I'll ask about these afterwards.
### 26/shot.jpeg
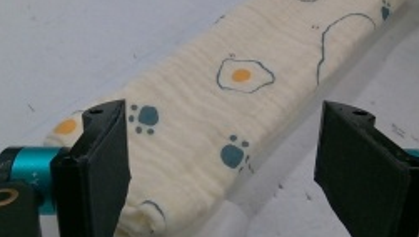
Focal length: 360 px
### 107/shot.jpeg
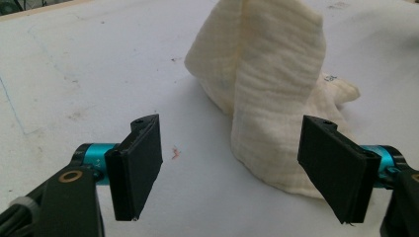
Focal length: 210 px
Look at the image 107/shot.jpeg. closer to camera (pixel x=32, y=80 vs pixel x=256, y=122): Pixel x=256, y=122
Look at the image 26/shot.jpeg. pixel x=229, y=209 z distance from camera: 15.8 centimetres
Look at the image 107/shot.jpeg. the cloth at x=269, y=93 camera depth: 14.7 centimetres
